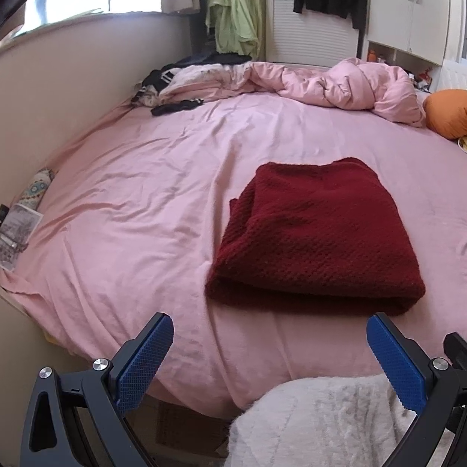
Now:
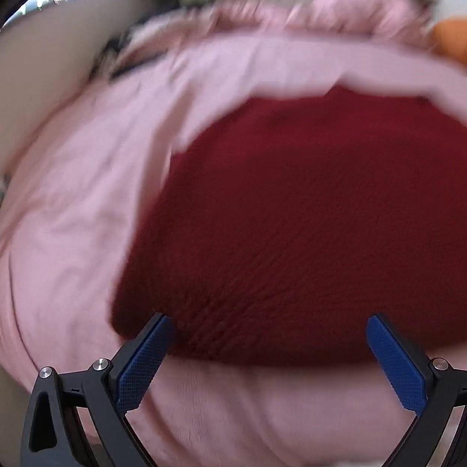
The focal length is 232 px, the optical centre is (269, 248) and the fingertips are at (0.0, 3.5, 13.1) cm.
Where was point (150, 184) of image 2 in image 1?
[216, 215]
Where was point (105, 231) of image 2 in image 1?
[183, 237]
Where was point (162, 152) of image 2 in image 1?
[220, 195]
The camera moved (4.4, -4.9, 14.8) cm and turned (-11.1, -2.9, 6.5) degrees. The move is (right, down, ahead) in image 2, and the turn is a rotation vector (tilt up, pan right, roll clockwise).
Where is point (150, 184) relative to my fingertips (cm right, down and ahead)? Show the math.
Same point in image 1: (216, 215)
Lens distortion: too large to triangulate
Estimated depth ≈ 21.1 cm
Right of the camera ≈ -12.3 cm
Down from the camera ≈ -6.6 cm
From the fingertips = (right, down, depth) - fingertips = (-12.3, -6.6, 21.1) - (0.0, 3.5, 13.1) = (-12.3, -10.1, 8.0) cm
Between the fingers? no
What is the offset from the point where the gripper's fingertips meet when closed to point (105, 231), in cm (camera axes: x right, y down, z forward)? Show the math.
Same point in image 1: (183, 237)
Lens distortion: too large to triangulate
Estimated depth ≈ 18.7 cm
Right of the camera ≈ -16.1 cm
Down from the camera ≈ -1.7 cm
From the fingertips = (right, down, depth) - fingertips = (-16.1, -1.7, 18.7) - (0.0, 3.5, 13.1) = (-16.1, -5.2, 5.6) cm
Between the fingers? no
